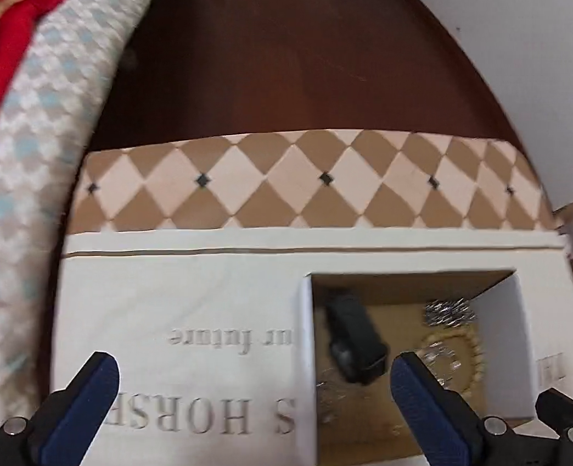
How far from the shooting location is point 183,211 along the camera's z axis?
304 mm

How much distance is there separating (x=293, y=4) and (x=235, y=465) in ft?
5.70

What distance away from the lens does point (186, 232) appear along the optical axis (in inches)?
11.60

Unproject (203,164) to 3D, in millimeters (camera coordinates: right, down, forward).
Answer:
(-83, -70, 330)

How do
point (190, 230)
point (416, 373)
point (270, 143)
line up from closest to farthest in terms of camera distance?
1. point (416, 373)
2. point (190, 230)
3. point (270, 143)

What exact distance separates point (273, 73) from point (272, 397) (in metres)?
1.09

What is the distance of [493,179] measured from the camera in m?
0.36

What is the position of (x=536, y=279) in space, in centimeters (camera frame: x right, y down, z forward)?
(28.6, 4.5, 30.2)

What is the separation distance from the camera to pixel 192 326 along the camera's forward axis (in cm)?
25.7

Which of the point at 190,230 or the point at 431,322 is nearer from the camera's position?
the point at 431,322

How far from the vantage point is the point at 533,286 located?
0.30 metres

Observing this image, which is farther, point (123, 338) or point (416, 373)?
point (123, 338)

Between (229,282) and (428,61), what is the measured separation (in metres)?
1.41

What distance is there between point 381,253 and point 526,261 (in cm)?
18.7

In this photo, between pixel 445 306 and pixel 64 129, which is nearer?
pixel 445 306

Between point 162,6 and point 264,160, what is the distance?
1587mm

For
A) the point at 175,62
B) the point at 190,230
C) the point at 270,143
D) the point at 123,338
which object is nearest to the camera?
the point at 123,338

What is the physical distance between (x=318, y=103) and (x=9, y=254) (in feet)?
3.15

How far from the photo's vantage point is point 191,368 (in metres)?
0.24

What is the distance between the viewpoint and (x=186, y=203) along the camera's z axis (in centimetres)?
30.9

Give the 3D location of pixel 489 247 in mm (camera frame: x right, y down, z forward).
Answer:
(218, 11, 314)

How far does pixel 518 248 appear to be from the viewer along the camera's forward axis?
317 millimetres

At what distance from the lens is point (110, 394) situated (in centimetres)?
9.2
